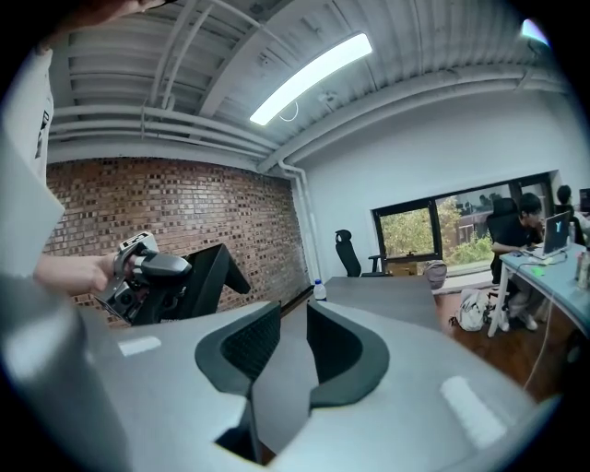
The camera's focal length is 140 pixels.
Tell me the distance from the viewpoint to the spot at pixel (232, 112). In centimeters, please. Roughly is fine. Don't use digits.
One hundred forty-five centimetres.
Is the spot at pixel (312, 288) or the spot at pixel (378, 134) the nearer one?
The spot at pixel (378, 134).
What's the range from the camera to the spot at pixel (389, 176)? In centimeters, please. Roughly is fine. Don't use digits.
One hundred seventy-four centimetres.
